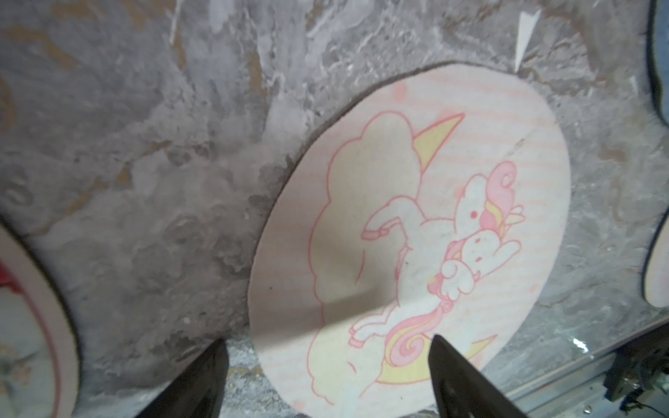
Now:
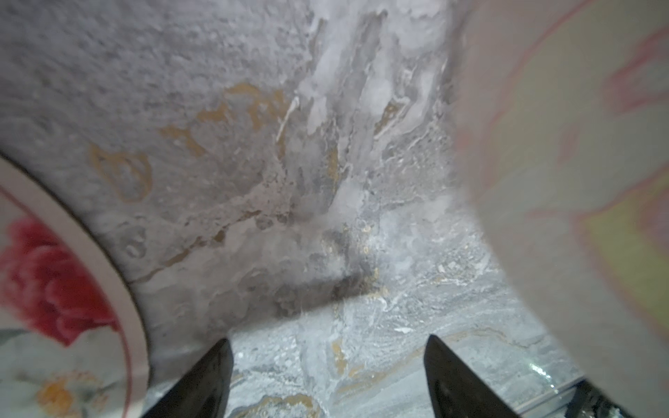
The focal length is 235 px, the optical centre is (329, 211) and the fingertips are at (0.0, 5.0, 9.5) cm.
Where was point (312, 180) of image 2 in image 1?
[232, 98]
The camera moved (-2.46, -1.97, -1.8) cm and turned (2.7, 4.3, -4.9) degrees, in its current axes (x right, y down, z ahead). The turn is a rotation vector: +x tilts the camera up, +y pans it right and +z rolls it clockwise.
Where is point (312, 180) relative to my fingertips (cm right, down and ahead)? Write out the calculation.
Same point in image 1: (232, 98)
Lens distortion: small
Corrected for the turn = (232, 98) rotated by (-2.7, -4.3, 4.9) degrees = (223, 99)
Shift in x = 223 - 312 = -89 px
Pixels from centre = 223 - 329 = -106 px
Depth = (focal length * move right - pixels from centre * move ahead) / shift = (235 * (-2.46) - (-106) * (-1.8)) / (-89) = (-578.1 - 190.8) / (-89) = -768.9 / (-89) = 8.6 cm
Right of the camera = (x - centre x) * depth / focal length = (312 - 329) * 8.6 / 235 = -0.6 cm
Down from the camera = (y - centre y) * depth / focal length = (180 - 211) * 8.6 / 235 = -1.1 cm
From the fingertips = (right, down, depth) - fingertips = (-0.6, -1.1, 8.6) - (0.0, 5.0, 9.5) = (-0.6, -6.1, -0.9) cm
Would the fingertips close on that exact spot? no
